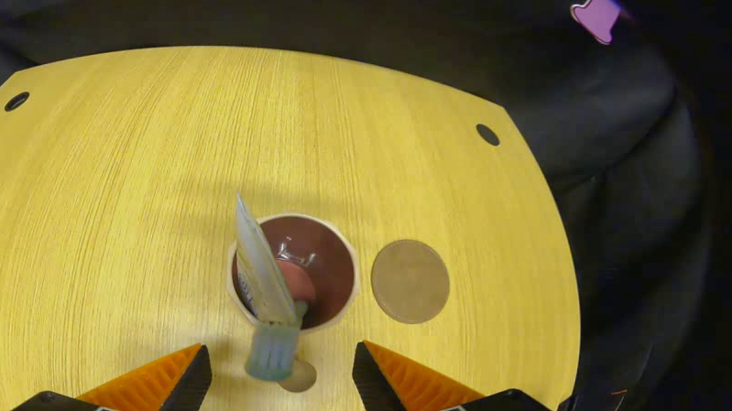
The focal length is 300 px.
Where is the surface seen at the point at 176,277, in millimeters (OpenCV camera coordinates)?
(-167, 72, 213)

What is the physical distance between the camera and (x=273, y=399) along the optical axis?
0.641 feet

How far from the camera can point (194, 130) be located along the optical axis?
0.294 m

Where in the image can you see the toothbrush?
(275,350)

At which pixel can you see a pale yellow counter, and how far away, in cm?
(90, 245), 18.6 cm

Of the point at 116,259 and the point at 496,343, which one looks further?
the point at 496,343

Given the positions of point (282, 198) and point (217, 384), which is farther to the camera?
point (282, 198)

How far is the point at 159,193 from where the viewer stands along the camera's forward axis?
0.242 meters

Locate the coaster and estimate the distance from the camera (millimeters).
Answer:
[410, 280], 305 millimeters

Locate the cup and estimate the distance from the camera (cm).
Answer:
(336, 250), 19.7 cm

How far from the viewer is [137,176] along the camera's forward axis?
0.787 feet

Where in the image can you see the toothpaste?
[261, 264]

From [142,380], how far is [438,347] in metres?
0.287

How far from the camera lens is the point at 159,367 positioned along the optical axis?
8.7 centimetres

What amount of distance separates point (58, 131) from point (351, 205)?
1.355ft

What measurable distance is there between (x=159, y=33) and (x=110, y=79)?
0.381 ft

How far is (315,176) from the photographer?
1.057 ft

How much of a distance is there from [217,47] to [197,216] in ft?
1.168

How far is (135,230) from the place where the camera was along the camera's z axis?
0.705 ft

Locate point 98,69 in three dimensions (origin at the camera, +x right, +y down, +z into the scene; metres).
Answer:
(-0.411, -0.288, 0.282)

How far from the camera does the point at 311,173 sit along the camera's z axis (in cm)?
32.2
